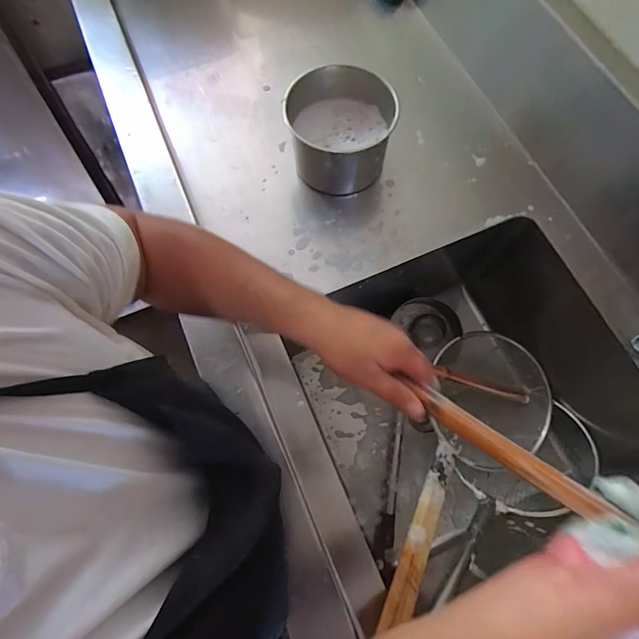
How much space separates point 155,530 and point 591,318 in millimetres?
835

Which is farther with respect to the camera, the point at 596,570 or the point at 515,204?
the point at 515,204

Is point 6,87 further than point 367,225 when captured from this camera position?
Yes

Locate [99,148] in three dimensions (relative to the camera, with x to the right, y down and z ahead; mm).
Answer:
(-696, -542, 1195)

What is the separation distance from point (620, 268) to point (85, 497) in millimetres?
716

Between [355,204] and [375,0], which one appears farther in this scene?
[375,0]

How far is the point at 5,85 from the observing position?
3.331 feet

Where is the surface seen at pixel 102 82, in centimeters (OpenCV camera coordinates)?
(-44.9, -49.1, 78.1)

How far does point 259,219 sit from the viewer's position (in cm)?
64.5

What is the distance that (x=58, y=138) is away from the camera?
1.09 meters

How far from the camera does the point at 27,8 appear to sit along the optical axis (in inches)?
42.13

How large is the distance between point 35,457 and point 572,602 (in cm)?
35.0

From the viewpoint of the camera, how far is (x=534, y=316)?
0.82 meters

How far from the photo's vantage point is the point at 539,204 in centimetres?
64.4

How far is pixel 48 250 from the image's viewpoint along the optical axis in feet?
0.83

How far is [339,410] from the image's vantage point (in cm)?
82.2

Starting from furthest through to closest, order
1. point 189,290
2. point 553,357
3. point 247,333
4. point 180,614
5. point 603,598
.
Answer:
1. point 553,357
2. point 247,333
3. point 189,290
4. point 603,598
5. point 180,614

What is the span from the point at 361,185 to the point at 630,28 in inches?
15.56

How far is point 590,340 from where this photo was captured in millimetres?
758

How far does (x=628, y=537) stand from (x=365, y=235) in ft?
1.61

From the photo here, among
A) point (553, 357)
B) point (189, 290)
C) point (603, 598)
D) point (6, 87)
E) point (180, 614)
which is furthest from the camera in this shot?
point (6, 87)

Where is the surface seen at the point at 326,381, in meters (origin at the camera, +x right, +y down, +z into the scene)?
(0.015, 0.138, 0.838)

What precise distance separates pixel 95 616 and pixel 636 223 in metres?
0.73
